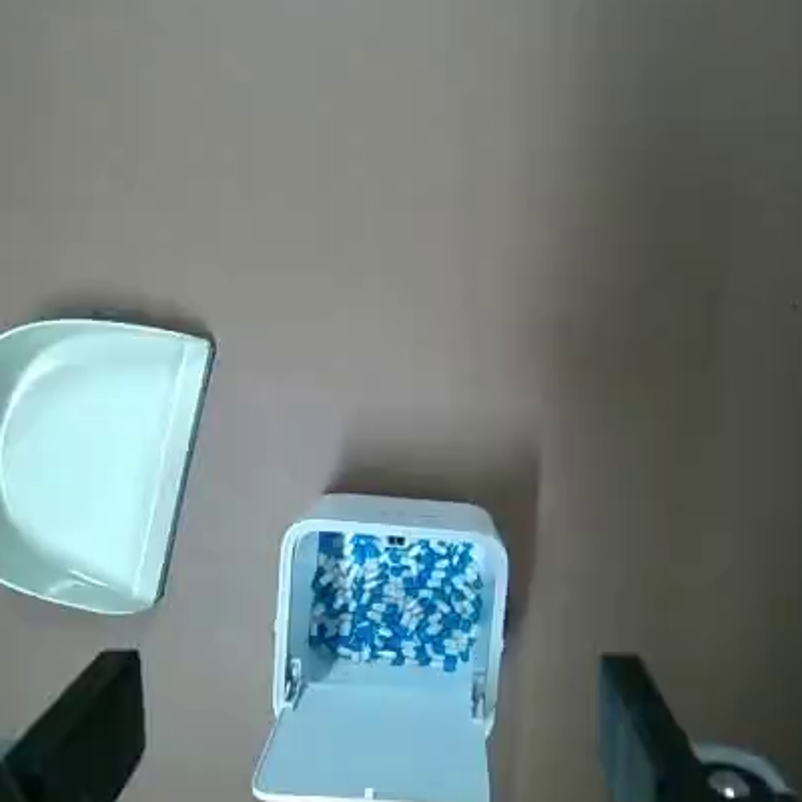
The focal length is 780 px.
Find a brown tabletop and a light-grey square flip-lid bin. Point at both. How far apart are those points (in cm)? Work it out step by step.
Brown tabletop: at (353, 183), depth ≈ 60.4 cm
Light-grey square flip-lid bin: at (395, 626), depth ≈ 62.6 cm
Difference across the image ≈ 35.2 cm
Depth difference = 62.6 − 60.4 = 2.2 cm
Total distance = √(difference across the image² + depth difference²) = √(35.2² + 2.2²) = 35.3 cm
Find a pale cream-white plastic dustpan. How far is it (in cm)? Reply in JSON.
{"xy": [75, 466], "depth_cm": 62.9}
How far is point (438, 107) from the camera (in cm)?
59.7
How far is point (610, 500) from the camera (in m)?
0.622
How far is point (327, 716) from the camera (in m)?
0.505
